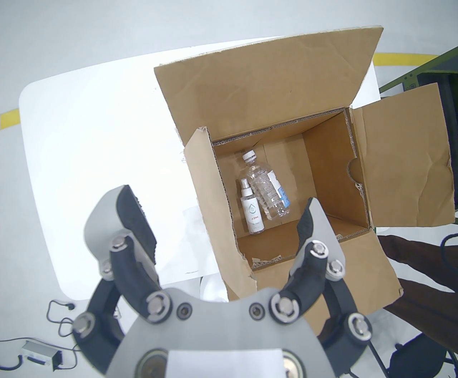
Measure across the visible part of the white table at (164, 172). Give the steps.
True span ~ 59.2 cm
Opposite edges: (144, 55), (183, 280)
Span in pixels = sqrt((183 - 144)**2 + (280 - 55)**2) = 228 px
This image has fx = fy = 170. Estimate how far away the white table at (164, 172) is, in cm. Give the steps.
Depth = focal length * true span / span in pixels = 170 * 59.2 / 228 = 44.1 cm
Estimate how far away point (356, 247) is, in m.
0.301
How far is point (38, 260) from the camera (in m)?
0.973
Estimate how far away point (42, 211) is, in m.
0.414
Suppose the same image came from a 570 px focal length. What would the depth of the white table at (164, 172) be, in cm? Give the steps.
Depth = focal length * true span / span in pixels = 570 * 59.2 / 228 = 148.0 cm
